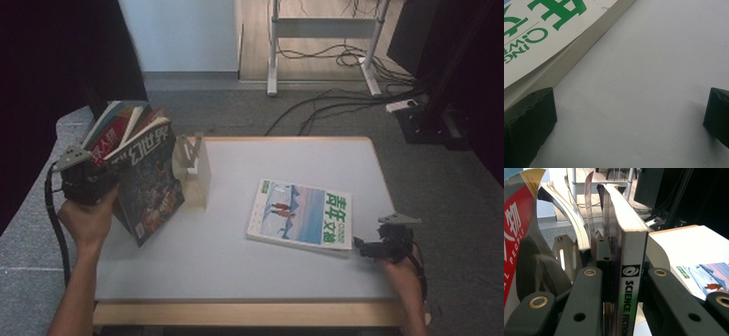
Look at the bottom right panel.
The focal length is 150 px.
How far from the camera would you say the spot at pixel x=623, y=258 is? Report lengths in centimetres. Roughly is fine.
6
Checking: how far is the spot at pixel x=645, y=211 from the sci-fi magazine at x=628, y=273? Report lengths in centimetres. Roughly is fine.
234
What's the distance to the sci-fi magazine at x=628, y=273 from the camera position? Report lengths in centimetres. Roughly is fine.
7
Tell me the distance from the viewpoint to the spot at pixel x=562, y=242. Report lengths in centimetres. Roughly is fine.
27
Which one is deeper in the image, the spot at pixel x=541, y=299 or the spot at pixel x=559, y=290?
spot at pixel x=559, y=290
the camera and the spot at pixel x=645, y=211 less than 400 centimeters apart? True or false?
true
